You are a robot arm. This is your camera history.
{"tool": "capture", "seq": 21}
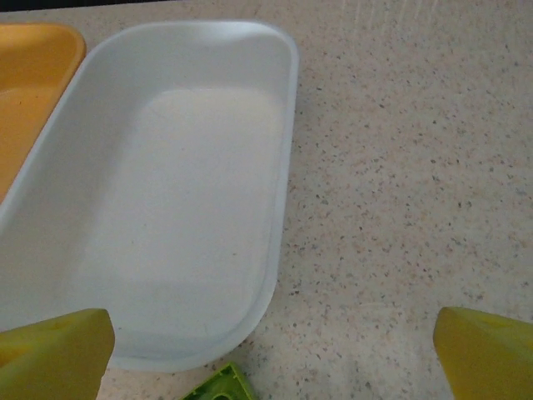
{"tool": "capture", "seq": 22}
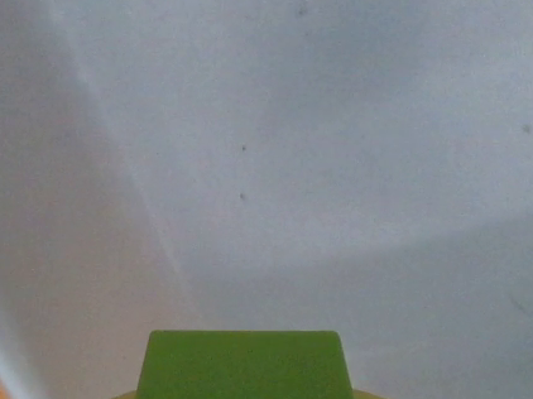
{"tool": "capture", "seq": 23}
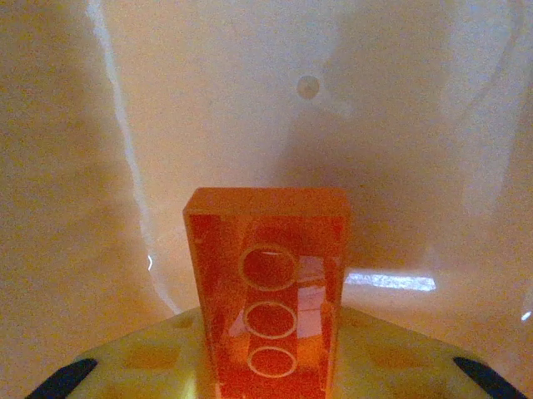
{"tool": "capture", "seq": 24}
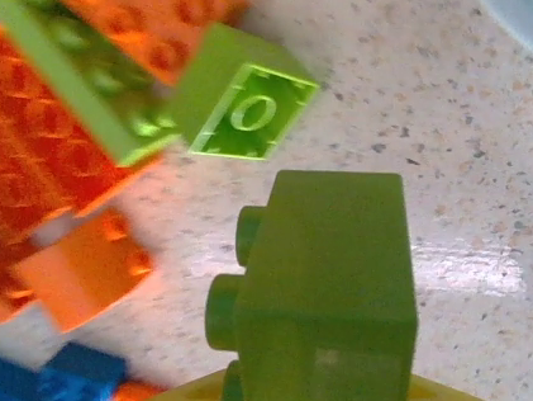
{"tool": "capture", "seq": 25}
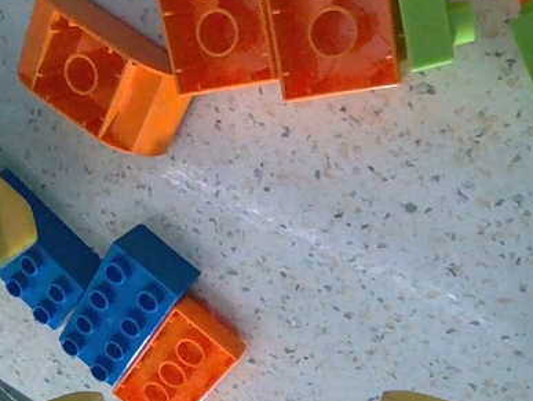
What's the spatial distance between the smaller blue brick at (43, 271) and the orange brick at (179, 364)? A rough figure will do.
7 centimeters
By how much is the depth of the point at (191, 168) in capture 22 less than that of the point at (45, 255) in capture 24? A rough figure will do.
4 centimeters
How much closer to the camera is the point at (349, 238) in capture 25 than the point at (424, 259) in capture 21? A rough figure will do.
3 centimeters
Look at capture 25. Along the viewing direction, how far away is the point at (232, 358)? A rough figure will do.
20 centimeters
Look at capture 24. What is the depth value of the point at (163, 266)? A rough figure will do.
21 centimeters
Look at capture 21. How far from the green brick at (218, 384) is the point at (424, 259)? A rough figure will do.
15 centimeters
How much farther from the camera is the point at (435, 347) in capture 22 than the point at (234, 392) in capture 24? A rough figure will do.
9 centimeters
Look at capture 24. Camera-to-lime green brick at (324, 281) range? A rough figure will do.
5 centimeters
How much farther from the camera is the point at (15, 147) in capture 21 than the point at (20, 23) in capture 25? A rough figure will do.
9 centimeters
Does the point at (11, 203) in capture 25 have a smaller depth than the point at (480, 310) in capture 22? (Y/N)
N
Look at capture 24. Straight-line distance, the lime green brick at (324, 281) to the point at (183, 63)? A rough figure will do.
11 centimeters
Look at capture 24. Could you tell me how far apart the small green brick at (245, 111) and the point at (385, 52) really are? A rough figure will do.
5 centimeters
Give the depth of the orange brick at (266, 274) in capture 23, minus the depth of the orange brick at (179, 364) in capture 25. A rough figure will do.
-14 centimeters
